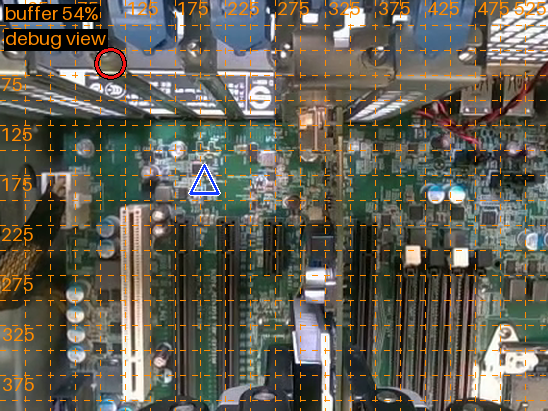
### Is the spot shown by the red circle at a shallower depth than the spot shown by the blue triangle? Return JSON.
{"answer": true}

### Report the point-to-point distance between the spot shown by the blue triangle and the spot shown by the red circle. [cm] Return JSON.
{"answer_cm": 11.2}

